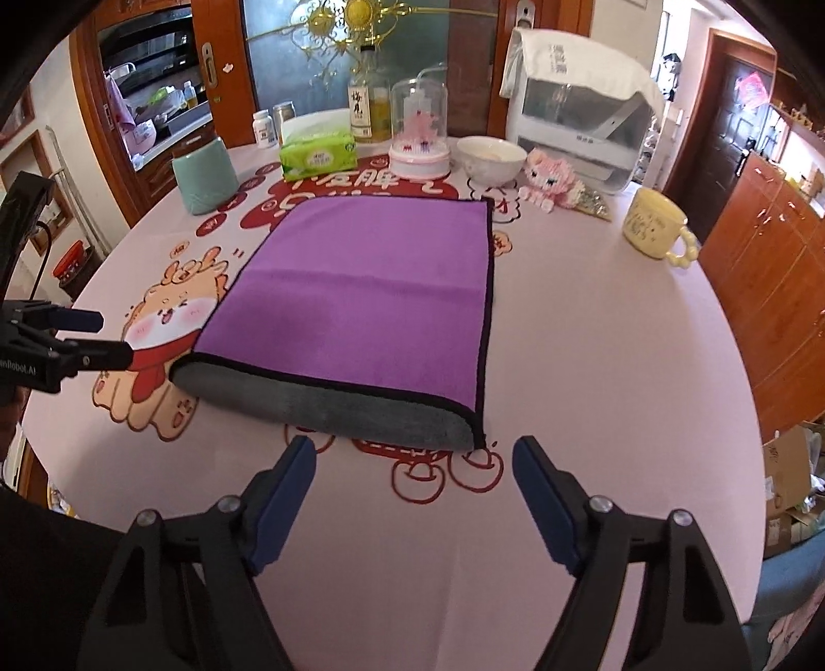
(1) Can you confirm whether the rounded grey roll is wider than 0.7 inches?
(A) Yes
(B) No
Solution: A
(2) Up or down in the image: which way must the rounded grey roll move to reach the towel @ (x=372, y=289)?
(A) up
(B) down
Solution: A
